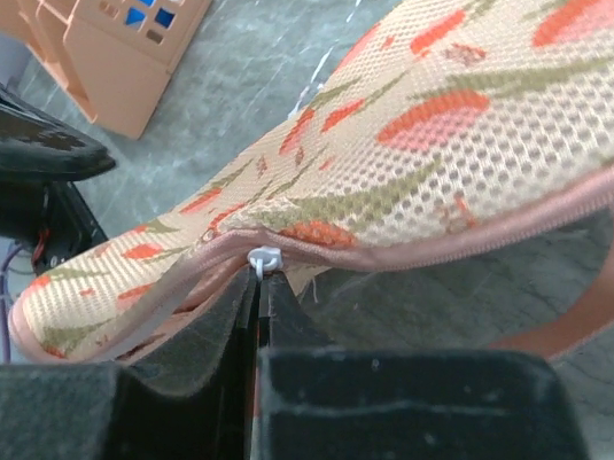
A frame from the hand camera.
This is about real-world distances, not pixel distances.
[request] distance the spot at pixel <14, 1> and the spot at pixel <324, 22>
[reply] roughly 38.6 cm
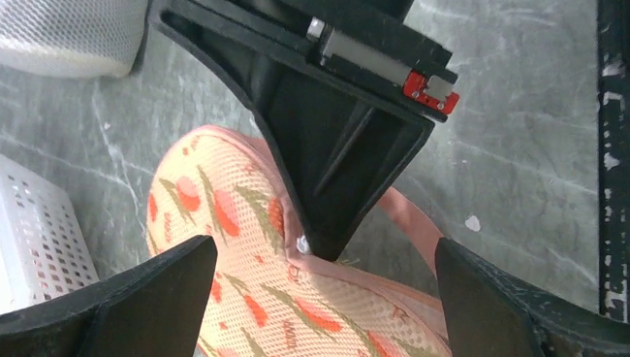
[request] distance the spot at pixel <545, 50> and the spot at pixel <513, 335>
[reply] roughly 25.8 cm
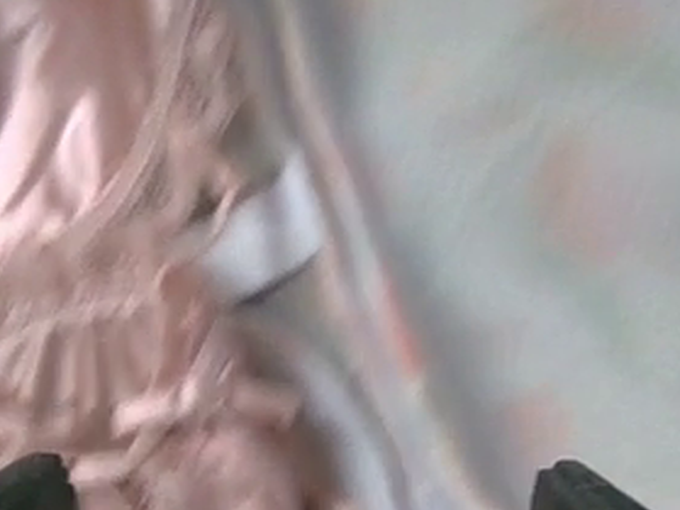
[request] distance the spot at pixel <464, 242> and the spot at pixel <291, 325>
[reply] roughly 4.6 cm
